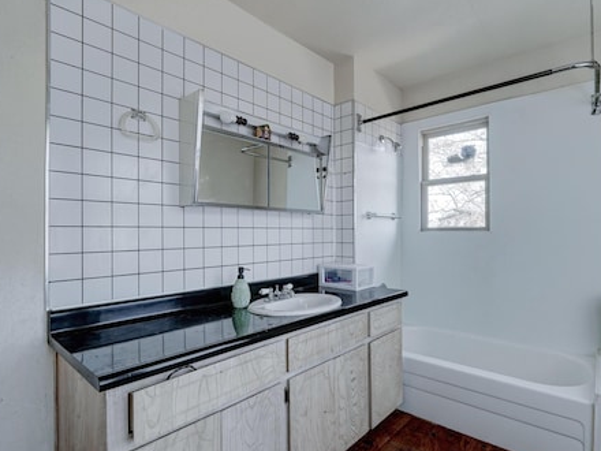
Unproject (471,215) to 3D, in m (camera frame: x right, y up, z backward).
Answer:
(1.34, 0.08, -2.52)

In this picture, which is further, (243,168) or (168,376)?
(243,168)

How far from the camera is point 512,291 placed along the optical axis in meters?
2.27

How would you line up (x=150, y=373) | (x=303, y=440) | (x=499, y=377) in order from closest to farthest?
1. (x=150, y=373)
2. (x=303, y=440)
3. (x=499, y=377)

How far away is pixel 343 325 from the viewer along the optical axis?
64.9 inches

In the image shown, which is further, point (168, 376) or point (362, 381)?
point (362, 381)

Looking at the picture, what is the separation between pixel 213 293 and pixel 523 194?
2.11m

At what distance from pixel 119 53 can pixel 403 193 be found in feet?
7.12

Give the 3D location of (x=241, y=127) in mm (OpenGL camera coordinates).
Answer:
(-308, 527, -1880)

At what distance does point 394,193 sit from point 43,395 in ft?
8.01

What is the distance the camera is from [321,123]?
2.44 metres

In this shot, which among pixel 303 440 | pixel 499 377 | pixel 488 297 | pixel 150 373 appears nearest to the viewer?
pixel 150 373

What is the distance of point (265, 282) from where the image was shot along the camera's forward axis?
6.66ft

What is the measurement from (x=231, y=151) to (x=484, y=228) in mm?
1875

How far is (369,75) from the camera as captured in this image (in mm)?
2594

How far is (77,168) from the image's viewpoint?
140 centimetres

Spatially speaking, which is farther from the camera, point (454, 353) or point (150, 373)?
point (454, 353)

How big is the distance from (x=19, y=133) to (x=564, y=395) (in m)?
2.56

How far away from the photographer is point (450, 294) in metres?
2.57

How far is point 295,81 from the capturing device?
2.26 metres

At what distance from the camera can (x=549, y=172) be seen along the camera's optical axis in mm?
2124

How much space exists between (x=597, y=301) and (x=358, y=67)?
223cm

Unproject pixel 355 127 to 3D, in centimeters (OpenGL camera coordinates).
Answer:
(41, 70, -243)
